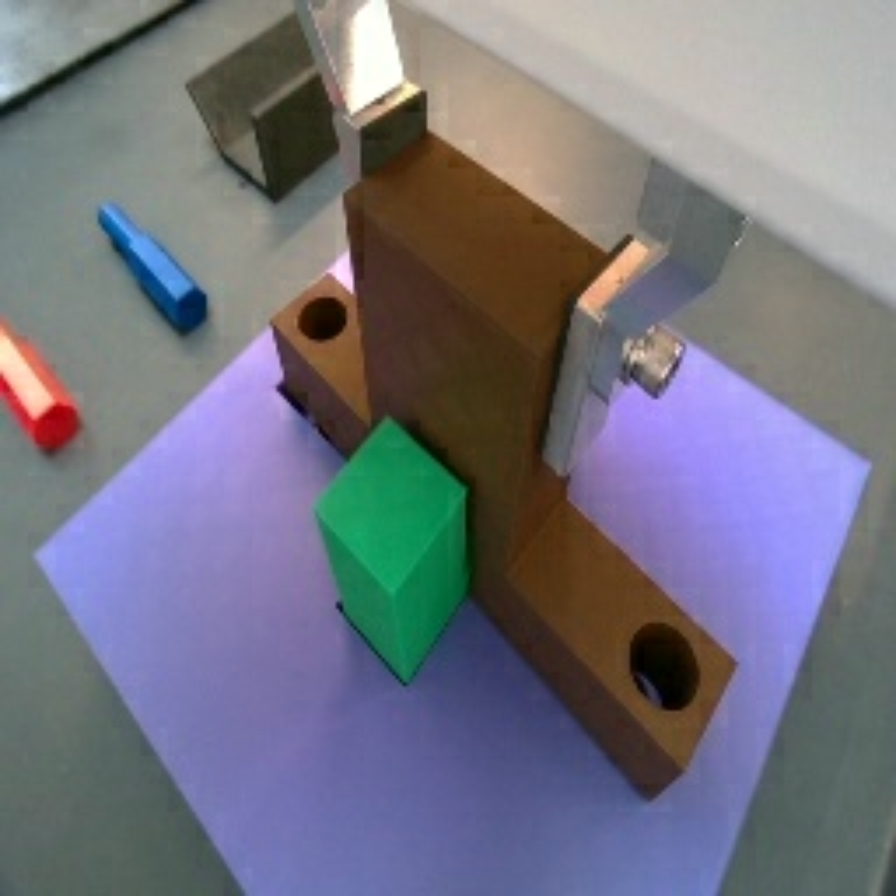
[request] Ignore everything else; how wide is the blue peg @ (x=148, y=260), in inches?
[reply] roughly 1.0 in
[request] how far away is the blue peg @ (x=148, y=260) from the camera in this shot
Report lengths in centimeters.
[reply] roughly 32.3 cm
